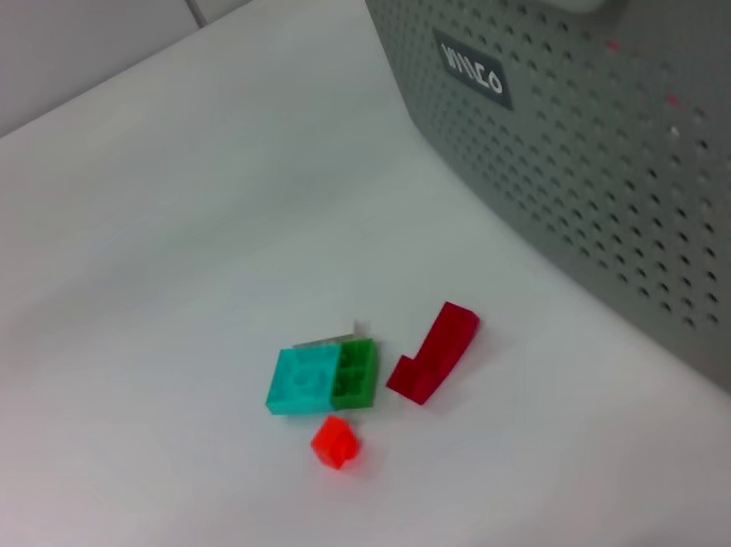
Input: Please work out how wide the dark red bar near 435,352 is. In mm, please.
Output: 17 mm
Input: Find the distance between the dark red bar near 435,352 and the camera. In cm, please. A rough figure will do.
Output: 33 cm
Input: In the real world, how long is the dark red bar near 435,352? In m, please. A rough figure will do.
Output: 0.05 m
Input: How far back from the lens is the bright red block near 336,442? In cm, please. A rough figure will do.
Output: 31 cm
